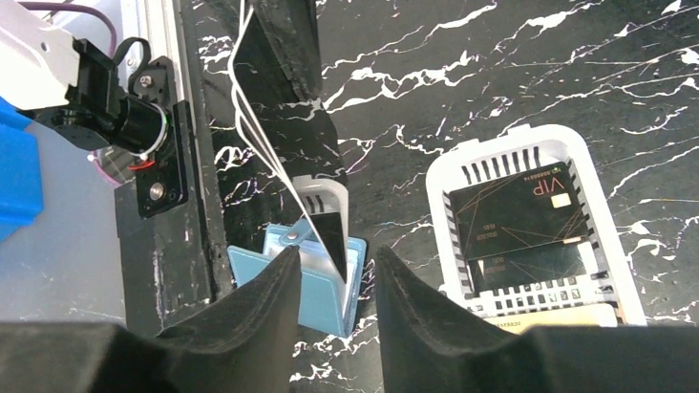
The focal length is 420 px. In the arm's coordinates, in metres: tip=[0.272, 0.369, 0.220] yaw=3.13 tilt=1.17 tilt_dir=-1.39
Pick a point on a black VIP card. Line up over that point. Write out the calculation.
Black VIP card: at (517, 213)
Spot straight below the gripper: (441, 282)
Offset right in the picture ≈ 0.060 m
Offset up in the picture ≈ 0.046 m
Picture right, in the arm's axes = (cos(yaw), sin(yaw)) = (cos(3.13), sin(3.13)) = (-1.000, 0.012)
Picture up, in the arm's axes = (-sin(yaw), cos(yaw)) = (-0.012, -1.000)
Move = offset right · picture right + offset up · picture up = 0.060 · (-1.000, 0.012) + 0.046 · (-0.012, -1.000) = (-0.061, -0.045) m
Goal = tip + move = (0.272, 0.369) + (-0.061, -0.045) = (0.211, 0.324) m
Length of the move = √((-0.061)² + (-0.045)²) = 0.076 m
Lined up to begin with (within 0.02 m)? 0.076 ≥ 0.02, so no
